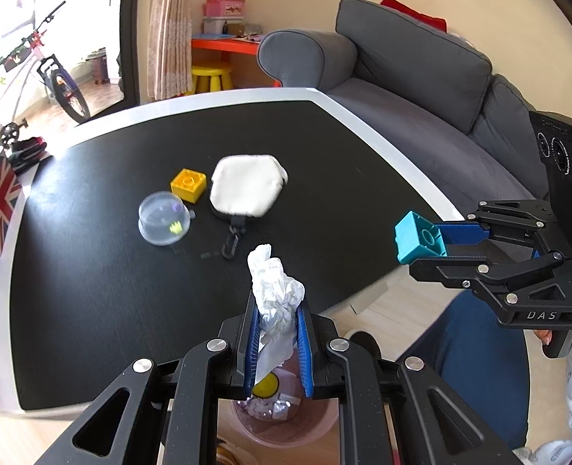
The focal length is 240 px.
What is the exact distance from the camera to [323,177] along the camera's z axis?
349mm

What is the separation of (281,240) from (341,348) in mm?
194

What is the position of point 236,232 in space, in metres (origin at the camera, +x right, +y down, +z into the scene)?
(-0.053, -0.001, 0.255)

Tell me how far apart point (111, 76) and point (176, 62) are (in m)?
1.209

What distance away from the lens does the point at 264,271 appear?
10.9 centimetres

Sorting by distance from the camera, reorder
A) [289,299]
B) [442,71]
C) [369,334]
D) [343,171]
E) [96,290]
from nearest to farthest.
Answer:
[289,299]
[96,290]
[343,171]
[369,334]
[442,71]

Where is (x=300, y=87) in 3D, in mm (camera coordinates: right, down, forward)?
(47, -449, 655)

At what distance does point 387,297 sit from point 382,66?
0.992 m

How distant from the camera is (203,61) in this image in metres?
1.213

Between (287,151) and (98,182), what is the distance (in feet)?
0.974

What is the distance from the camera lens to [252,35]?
3.561ft

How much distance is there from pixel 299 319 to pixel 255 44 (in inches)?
50.82

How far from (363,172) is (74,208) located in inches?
17.36

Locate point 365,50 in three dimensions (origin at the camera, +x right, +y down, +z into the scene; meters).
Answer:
(0.371, -0.840, 0.844)

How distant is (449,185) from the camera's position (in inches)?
23.97

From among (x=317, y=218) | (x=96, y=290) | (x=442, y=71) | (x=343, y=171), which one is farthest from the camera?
(x=442, y=71)

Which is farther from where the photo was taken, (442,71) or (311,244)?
(442,71)

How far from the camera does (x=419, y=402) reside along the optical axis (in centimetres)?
4.7

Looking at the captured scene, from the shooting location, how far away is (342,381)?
0.214 feet

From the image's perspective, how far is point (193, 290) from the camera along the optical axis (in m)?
0.210

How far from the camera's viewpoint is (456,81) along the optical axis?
0.725m

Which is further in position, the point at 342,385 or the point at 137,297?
the point at 137,297

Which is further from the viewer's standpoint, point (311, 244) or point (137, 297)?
point (311, 244)
